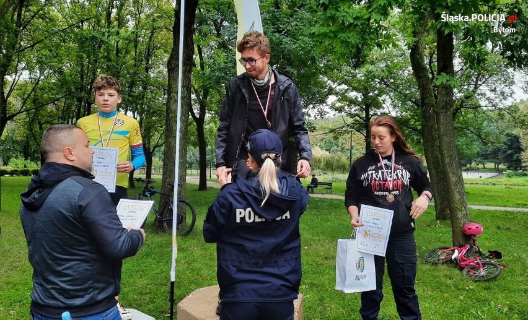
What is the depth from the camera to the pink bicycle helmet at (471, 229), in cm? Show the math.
Edge pixels: (462, 228), (483, 228)
Actual size parallel to the image plane ≈ 32.6 cm
Apparent size = 483 − 462 = 21 px
Focal length ≈ 370 px
Depth = focal length × actual size ÷ apparent size = 370 × 32.6 ÷ 21 = 574.4 cm
